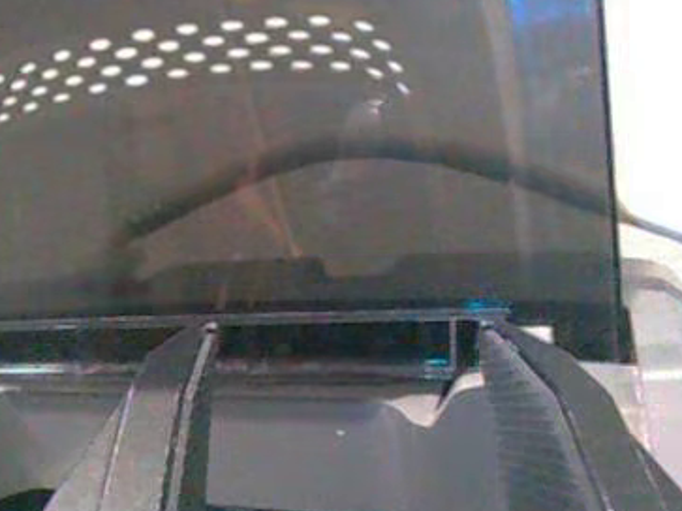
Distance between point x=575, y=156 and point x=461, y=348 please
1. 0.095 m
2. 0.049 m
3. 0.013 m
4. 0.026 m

1

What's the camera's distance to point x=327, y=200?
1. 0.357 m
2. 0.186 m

1

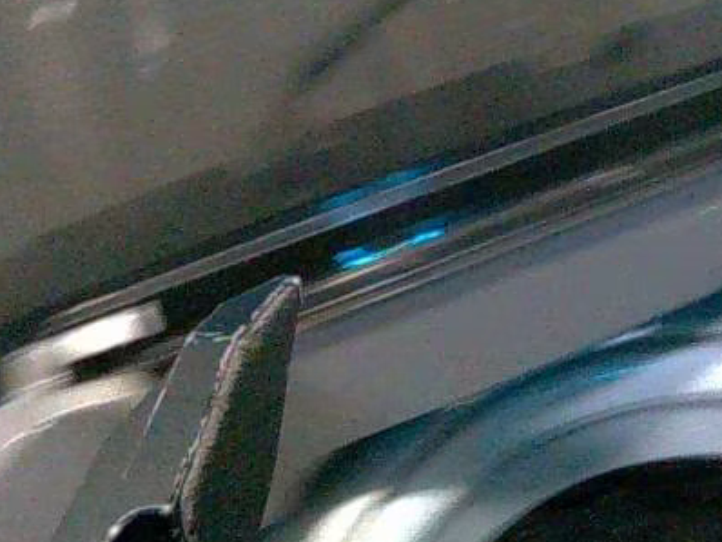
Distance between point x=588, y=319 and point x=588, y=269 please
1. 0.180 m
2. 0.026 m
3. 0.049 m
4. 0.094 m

2

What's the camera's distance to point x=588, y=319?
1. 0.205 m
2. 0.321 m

2

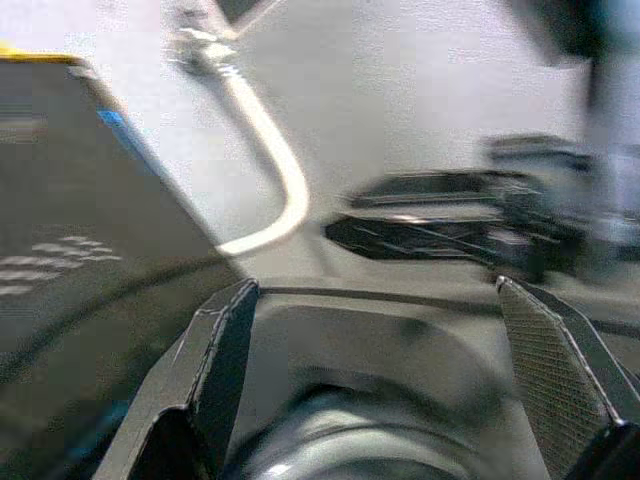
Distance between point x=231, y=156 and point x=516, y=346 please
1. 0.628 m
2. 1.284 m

1

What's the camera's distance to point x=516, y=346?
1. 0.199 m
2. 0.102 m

2

